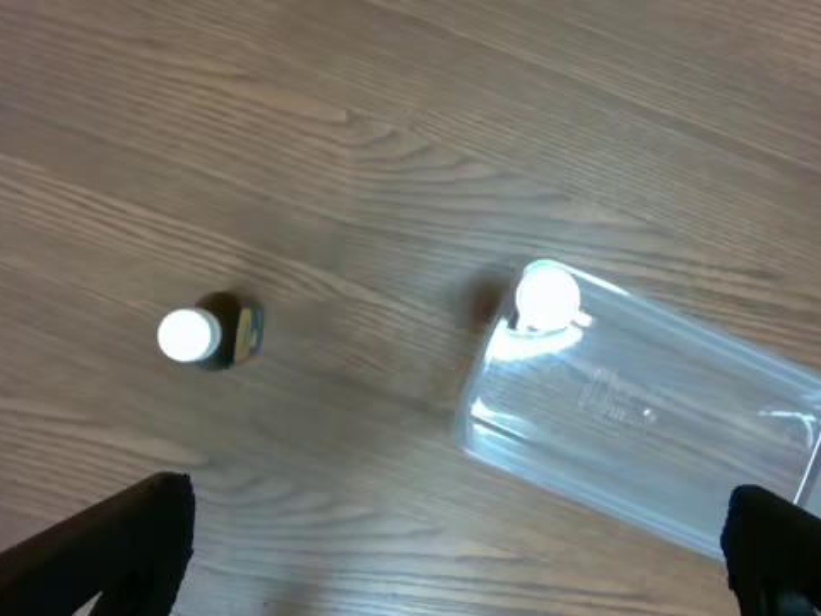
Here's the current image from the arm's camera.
Moving straight along its axis, the tool tip reaches the level of the bottle after 20.4cm.
Measured left/right from the fingertips, the bottle sits 14.0cm to the left.
Centering the tool tip on the container at <631, 408> calls for a sideways translation of 14.1cm to the right.
